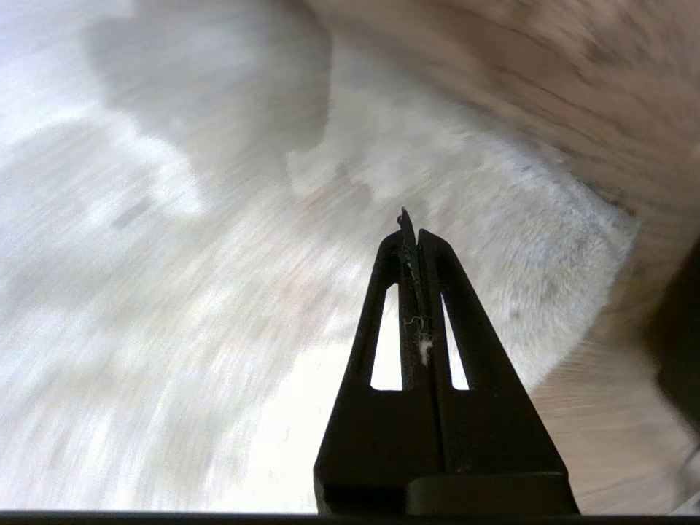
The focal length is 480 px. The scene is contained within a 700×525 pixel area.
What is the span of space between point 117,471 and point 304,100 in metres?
0.21

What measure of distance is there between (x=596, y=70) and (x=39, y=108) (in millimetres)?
233

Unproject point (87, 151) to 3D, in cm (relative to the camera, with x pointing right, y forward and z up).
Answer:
(-8.3, 15.2, 3.5)

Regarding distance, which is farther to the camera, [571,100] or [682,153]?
[682,153]

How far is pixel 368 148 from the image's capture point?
0.621 feet

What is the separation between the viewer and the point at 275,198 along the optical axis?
0.616ft

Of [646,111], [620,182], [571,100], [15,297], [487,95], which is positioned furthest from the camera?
[620,182]

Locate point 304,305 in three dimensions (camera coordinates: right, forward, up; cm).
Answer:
(-2.2, 22.9, -2.0)

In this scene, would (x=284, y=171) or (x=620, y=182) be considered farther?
(x=620, y=182)

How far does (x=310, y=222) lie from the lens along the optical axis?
20.0cm

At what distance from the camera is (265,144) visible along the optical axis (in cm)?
17.2

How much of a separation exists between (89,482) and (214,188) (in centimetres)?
18.1

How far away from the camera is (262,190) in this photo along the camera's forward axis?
183 millimetres

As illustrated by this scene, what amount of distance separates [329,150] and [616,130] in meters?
0.18

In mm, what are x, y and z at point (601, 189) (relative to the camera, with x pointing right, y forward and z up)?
(153, 279, 44)

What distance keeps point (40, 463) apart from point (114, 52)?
19.5cm

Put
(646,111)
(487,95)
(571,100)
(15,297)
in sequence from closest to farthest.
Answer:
(15,297), (487,95), (571,100), (646,111)

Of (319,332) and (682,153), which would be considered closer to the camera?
(319,332)

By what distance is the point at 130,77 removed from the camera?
14.4 cm

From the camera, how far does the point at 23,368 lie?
19.2 centimetres

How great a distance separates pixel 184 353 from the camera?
0.719 ft

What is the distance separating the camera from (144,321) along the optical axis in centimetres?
20.0
